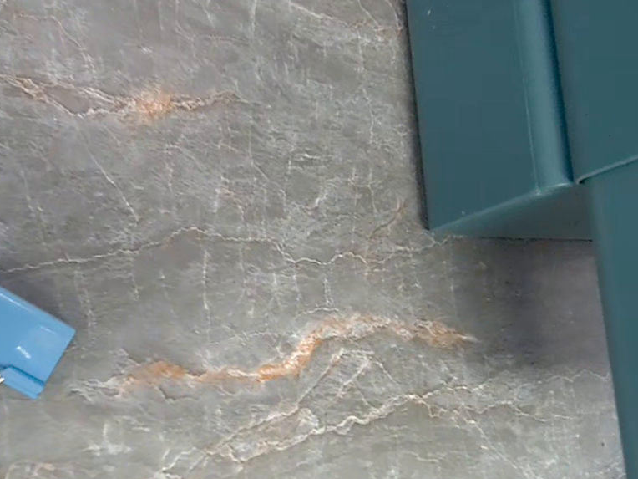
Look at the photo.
What's the depth of the spot at pixel x=65, y=380 in this frame? Answer in m. A rough figure will do. Use a full sentence. The spot at pixel x=65, y=380 has a depth from the camera of 0.19 metres.
What's the extra depth of the spot at pixel x=512, y=478 beyond the spot at pixel x=76, y=180? Answer in m. A rough figure will do. Use a full sentence. Compared with the spot at pixel x=76, y=180, the spot at pixel x=512, y=478 is farther from the lens by 0.08 metres.
Looking at this photo, is the spot at pixel x=236, y=289 farther from the camera than the spot at pixel x=54, y=403? Yes
Looking at this photo, what's the depth of the spot at pixel x=187, y=125? Answer in m. A rough figure will do. Use a full sentence. The camera sees the spot at pixel x=187, y=125 at a depth of 0.23 metres.
Report the depth value at the spot at pixel x=453, y=343. Answer in m. A rough figure will do. Use a full sentence. Relative to the camera, the spot at pixel x=453, y=343 sits at a depth of 0.28 metres.
What is the Euclidean distance between the spot at pixel x=512, y=478 and the spot at pixel x=76, y=180? Answer in m. A rough figure will do. Use a full sentence. Measured in 3D, the distance from the spot at pixel x=512, y=478 to the spot at pixel x=76, y=180 is 0.24 metres.
For the log: distance between the spot at pixel x=187, y=125 and the spot at pixel x=236, y=289? Answer in m. A rough figure will do. Use a full sentence. The spot at pixel x=187, y=125 and the spot at pixel x=236, y=289 sit about 0.07 metres from each other.
